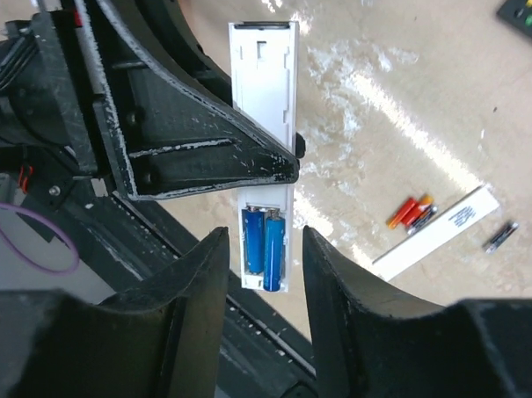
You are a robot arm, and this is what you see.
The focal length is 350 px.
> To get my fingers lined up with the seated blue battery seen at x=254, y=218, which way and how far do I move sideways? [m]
0.006 to the left
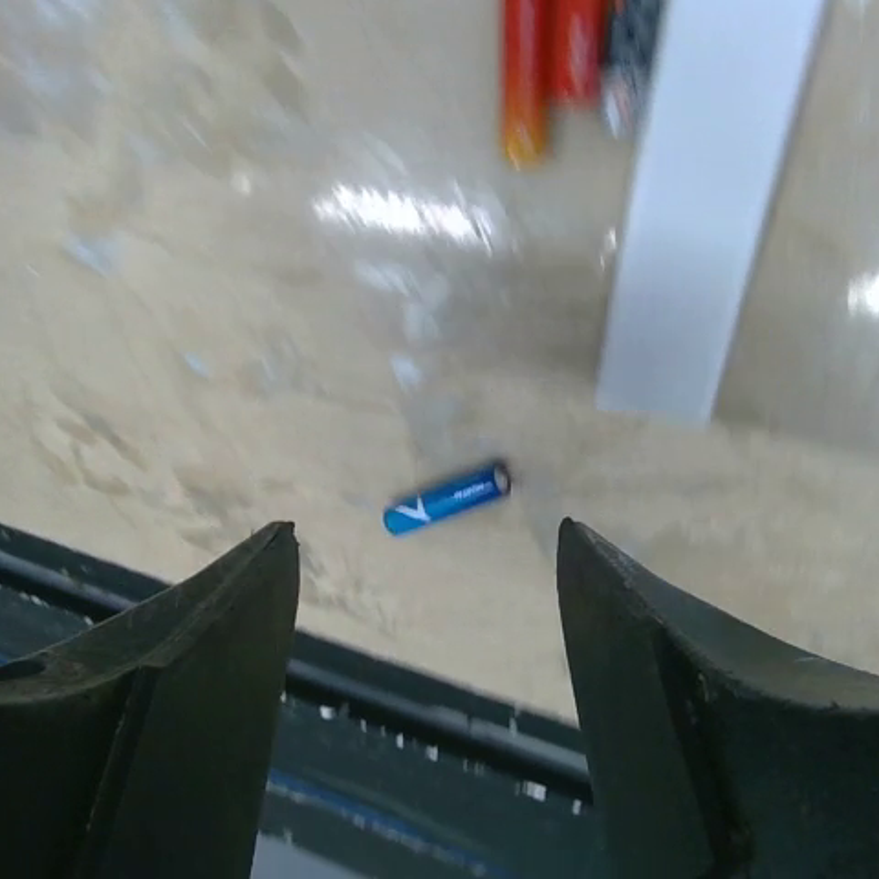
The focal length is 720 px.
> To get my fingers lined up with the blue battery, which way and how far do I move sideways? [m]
0.016 to the right
